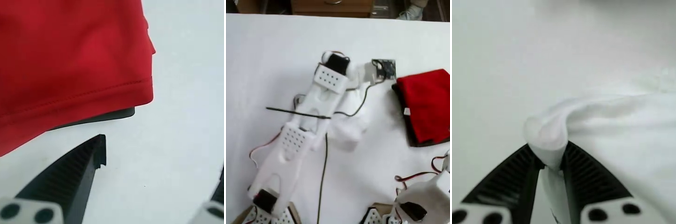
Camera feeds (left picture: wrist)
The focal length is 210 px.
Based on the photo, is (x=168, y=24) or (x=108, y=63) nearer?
(x=108, y=63)

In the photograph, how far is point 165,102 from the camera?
194 millimetres

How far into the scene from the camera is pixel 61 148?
0.19 meters

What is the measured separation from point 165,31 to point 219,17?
5.2 cm

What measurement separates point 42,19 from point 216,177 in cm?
21.8

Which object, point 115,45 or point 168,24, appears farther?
point 168,24

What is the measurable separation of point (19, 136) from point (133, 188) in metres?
0.12

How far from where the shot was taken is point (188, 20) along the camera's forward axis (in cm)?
18.2

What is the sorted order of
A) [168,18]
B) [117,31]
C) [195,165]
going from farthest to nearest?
1. [195,165]
2. [168,18]
3. [117,31]

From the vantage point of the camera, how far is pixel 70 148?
188mm

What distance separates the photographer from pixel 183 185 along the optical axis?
0.22 m

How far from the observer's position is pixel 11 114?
0.442 ft

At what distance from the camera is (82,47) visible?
134 millimetres

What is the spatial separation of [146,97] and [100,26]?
0.05 m

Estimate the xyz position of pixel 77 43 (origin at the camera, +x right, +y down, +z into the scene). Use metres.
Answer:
(-0.022, -0.044, 0.134)

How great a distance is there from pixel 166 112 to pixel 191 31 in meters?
0.07

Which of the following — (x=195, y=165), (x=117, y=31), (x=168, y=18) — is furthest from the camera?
(x=195, y=165)

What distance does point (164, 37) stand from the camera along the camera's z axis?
18.2 cm

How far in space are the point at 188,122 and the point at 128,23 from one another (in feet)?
0.38

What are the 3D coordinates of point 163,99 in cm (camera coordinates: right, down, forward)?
(4.8, -1.1, 19.4)

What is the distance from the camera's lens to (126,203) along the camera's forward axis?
0.21 m

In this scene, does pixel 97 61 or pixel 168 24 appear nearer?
pixel 97 61

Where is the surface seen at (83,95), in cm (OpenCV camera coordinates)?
(-1.9, -1.1, 13.8)
